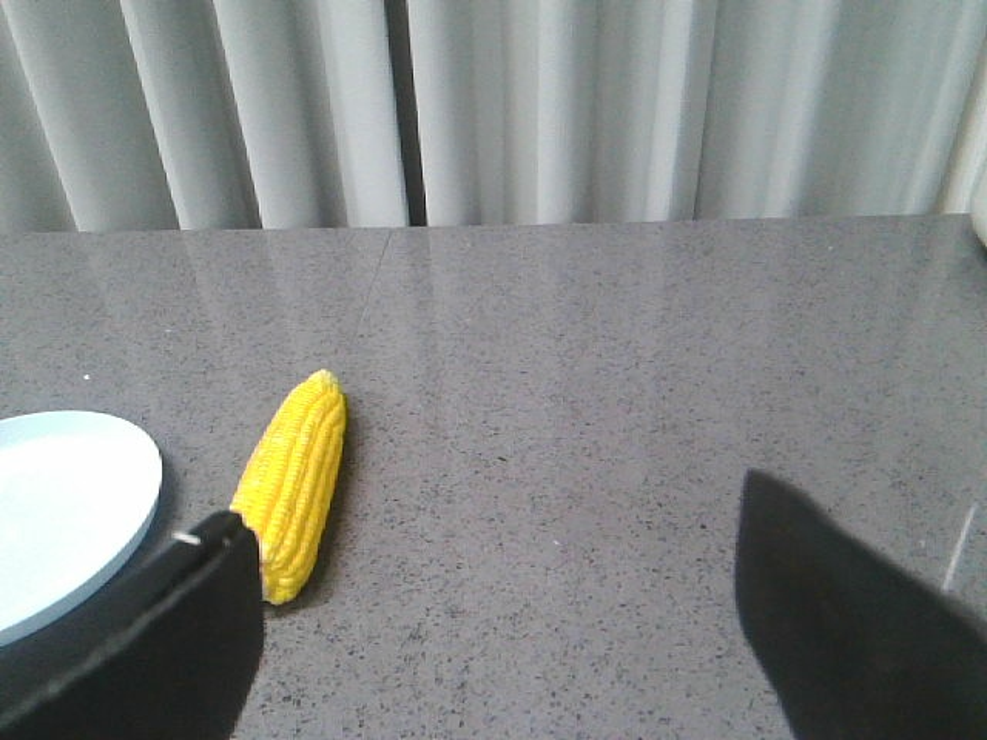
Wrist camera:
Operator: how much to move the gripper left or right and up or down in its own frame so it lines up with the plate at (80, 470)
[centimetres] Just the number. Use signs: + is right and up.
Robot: [-26.0, -16.6]
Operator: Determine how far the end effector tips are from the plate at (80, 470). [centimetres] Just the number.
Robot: 44.6
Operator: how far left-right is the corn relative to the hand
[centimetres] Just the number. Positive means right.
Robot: -11.1
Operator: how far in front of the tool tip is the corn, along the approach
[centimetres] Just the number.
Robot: 24.2
